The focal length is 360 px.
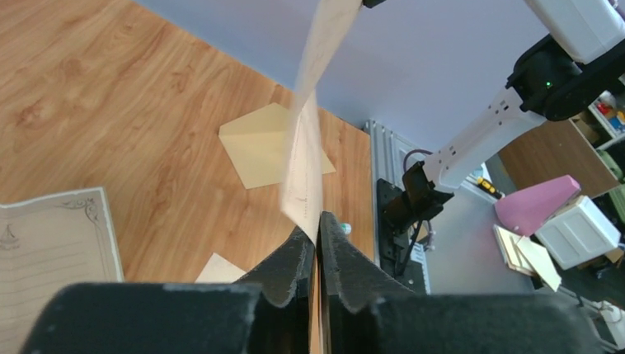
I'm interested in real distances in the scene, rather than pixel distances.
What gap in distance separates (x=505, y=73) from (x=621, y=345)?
719mm

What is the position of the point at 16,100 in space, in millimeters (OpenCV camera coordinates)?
(-380, -99, 462)

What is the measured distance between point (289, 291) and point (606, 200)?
14.558 ft

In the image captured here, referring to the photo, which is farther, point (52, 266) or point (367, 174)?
point (367, 174)

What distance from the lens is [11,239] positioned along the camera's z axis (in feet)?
1.223

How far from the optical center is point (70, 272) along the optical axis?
37.8 centimetres

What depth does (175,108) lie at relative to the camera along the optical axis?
0.598 m

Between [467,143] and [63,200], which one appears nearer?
[63,200]

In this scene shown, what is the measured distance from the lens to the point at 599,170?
278.1 centimetres

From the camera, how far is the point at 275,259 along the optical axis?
0.302ft

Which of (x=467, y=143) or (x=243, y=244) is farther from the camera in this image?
(x=467, y=143)

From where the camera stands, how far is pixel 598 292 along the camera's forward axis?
284.6 cm

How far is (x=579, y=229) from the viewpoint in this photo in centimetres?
255.8

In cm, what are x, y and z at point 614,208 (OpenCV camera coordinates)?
(292.2, 30.3, 333.9)

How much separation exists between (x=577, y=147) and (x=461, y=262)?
2.971 m

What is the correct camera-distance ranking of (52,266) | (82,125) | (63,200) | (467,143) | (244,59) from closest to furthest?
(52,266), (63,200), (82,125), (467,143), (244,59)

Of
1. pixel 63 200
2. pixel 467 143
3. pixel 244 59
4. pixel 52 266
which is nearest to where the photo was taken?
pixel 52 266

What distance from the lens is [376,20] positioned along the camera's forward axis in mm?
758

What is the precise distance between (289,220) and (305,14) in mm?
458

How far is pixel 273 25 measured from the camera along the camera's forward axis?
2.583ft

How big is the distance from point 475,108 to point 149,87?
74.5cm

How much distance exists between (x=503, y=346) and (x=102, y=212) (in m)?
0.468

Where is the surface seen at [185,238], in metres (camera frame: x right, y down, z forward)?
(-0.168, 0.081, 0.475)
